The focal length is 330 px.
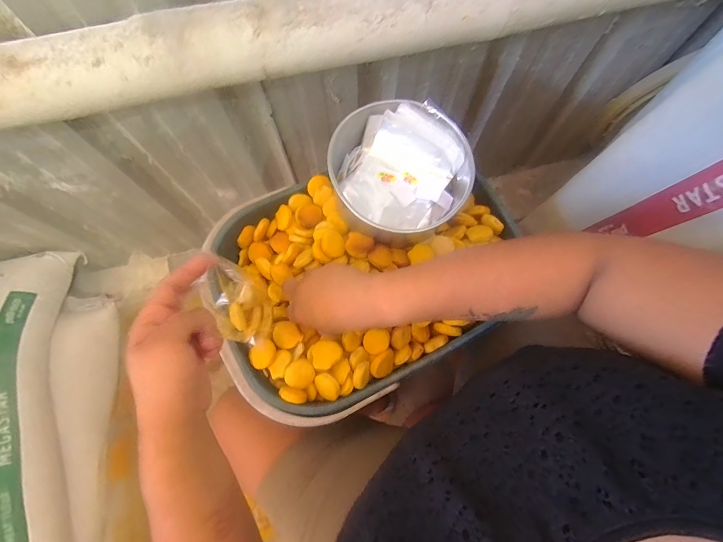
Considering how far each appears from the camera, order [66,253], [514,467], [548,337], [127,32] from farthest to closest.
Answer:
[66,253]
[548,337]
[127,32]
[514,467]

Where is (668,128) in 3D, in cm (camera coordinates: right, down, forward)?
(29.1, -13.5, 31.5)

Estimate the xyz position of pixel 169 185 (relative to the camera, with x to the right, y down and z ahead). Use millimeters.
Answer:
(-383, -171, 666)

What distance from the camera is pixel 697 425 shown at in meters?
0.152

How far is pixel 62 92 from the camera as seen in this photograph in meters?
0.339

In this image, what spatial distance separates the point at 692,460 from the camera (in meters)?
0.145

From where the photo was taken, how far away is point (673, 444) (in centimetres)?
15.4

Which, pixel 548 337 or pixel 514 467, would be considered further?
pixel 548 337

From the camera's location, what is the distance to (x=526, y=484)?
0.586 ft

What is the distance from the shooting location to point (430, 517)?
0.191 m

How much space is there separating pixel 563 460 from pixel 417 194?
1.017ft

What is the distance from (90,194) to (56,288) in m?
0.263

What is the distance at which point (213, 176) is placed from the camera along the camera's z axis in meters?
0.624

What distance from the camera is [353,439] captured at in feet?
1.611

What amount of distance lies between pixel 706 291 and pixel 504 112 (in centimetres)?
57.4

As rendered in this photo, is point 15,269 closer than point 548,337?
No

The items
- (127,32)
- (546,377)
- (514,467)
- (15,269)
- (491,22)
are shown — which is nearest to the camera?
(514,467)

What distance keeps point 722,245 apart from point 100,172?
0.813 meters

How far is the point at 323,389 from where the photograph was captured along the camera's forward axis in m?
0.369

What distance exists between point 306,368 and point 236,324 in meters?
0.091

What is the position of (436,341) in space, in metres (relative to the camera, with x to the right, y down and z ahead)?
(0.088, 0.084, 0.394)

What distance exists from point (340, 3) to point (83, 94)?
282 millimetres
